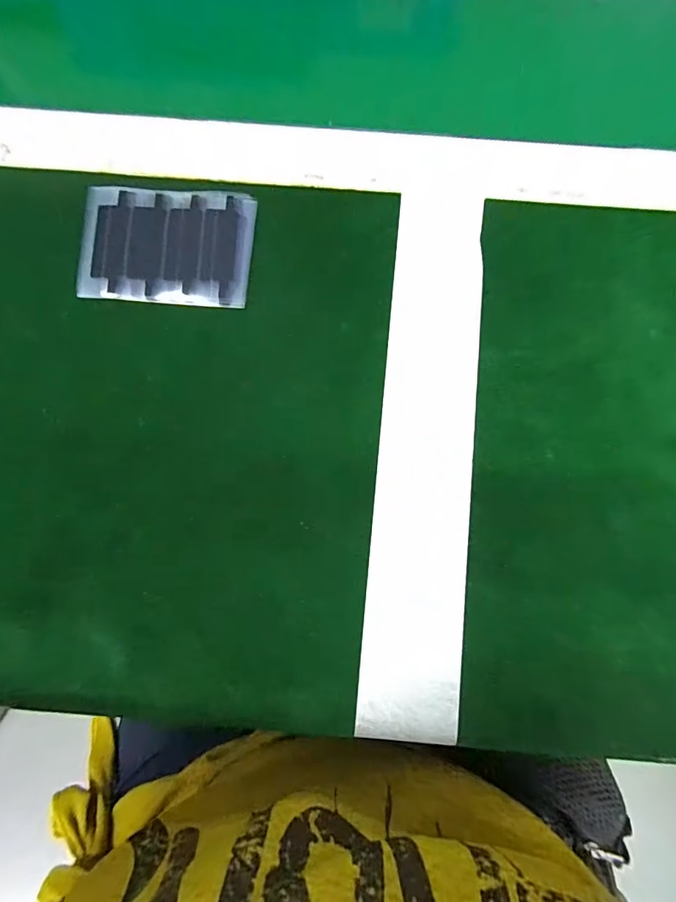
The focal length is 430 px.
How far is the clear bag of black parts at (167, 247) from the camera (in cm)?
25.2
